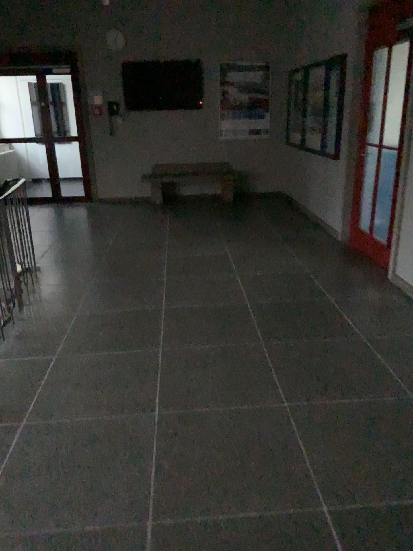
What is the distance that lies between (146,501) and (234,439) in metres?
0.52

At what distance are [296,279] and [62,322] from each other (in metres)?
2.03

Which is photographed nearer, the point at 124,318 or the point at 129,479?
the point at 129,479

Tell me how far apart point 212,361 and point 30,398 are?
1.08 metres

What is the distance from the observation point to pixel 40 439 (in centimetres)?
223

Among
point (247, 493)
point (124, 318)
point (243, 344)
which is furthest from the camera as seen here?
point (124, 318)

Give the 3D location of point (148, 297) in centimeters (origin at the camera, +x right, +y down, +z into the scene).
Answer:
(-48, 23, 387)

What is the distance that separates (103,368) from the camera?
2830 mm

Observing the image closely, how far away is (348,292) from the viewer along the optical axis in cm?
381

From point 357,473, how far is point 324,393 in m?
0.58

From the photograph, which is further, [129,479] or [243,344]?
[243,344]

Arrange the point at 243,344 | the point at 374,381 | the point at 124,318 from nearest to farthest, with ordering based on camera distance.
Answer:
the point at 374,381 → the point at 243,344 → the point at 124,318

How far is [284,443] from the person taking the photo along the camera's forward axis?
7.04 ft

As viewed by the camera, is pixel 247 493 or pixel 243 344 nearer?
pixel 247 493

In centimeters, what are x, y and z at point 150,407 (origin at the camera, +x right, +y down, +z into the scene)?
(-29, 74, 245)

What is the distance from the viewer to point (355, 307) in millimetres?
3533

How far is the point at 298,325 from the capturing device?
3.29 meters

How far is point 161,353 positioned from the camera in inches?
118

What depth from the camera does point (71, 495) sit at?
6.22 feet

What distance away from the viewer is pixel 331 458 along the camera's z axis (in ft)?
6.70

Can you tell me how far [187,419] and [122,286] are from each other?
6.53 ft

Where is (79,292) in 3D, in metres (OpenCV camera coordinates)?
(-1.10, 0.20, 4.00)

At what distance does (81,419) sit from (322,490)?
48.5 inches
